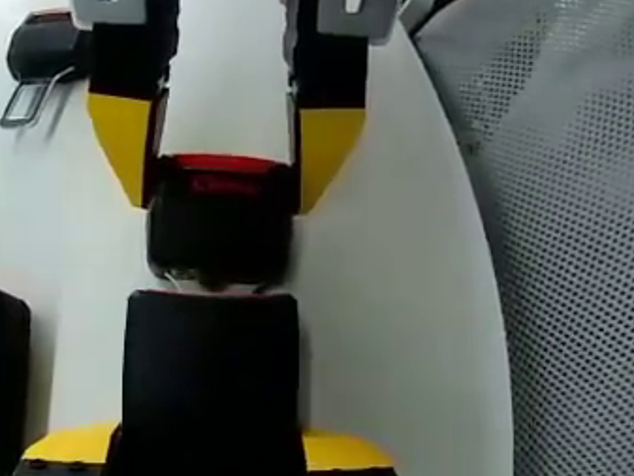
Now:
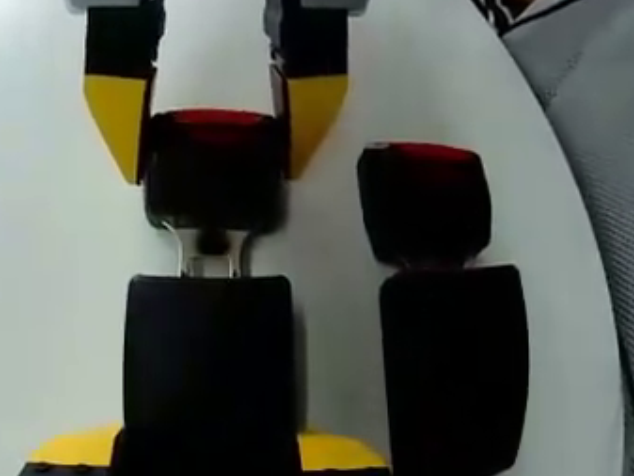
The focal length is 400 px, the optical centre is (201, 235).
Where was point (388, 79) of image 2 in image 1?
[238, 76]
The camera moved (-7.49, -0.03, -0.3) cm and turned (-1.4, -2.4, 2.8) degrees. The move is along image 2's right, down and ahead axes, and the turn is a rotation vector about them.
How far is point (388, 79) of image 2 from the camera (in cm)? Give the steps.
Match in image 1: (238, 76)
Lens distortion: too large to triangulate
Depth by eye: about 17.8 cm
